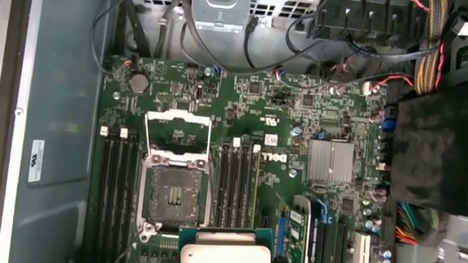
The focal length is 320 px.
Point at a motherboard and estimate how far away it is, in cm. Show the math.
Location: (201, 147)
Endpoints: (91, 174), (386, 192)
Span in the image = √((386 − 91)² + (192 − 174)²) = 296 px
Actual span ≈ 30.6 cm
Depth = focal length × actual span / span in the image = 320 × 30.6 / 296 = 33.1 cm
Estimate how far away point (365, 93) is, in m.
0.344
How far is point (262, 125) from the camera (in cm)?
34.4
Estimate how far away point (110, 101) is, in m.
0.345
